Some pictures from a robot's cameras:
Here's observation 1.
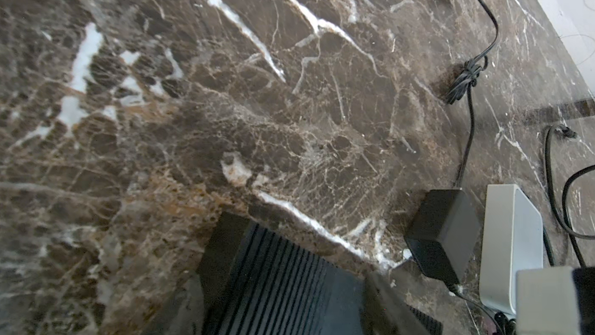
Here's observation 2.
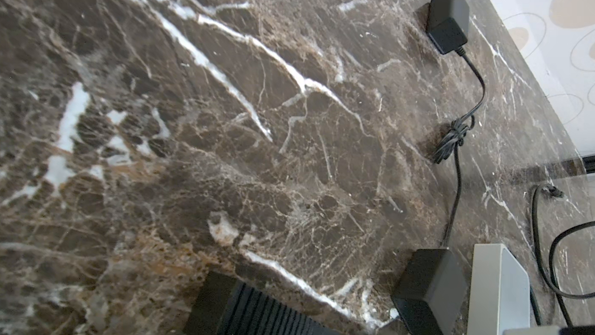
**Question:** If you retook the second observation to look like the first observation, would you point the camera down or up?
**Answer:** down

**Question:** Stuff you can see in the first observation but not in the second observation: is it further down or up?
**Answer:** down

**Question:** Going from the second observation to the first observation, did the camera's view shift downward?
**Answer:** yes

